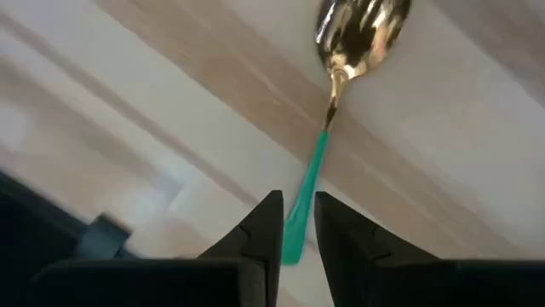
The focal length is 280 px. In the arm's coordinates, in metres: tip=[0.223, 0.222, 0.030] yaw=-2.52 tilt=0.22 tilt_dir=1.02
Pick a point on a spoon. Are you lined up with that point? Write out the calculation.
Spoon: pixel (331, 111)
Going straight down, the gripper lands at: (308, 156)
Gap right in the picture ≈ 0.009 m
Gap up in the picture ≈ 0.025 m
Picture right, in the arm's axes = (cos(yaw), sin(yaw)) = (cos(-2.52), sin(-2.52)) = (-0.813, -0.582)
Picture up, in the arm's axes = (-sin(yaw), cos(yaw)) = (0.582, -0.813)
Move = gap right × picture right + gap up × picture up = 0.009 × (-0.813, -0.582) + 0.025 × (0.582, -0.813) = (0.007, -0.026) m
Target = tip + move = (0.223, 0.222) + (0.007, -0.026) = (0.230, 0.196) m
Distance to move = √(0.007² + (-0.026)²) = 0.027 m
Lined up (within 0.02 m)? 0.027 ≥ 0.02, so no
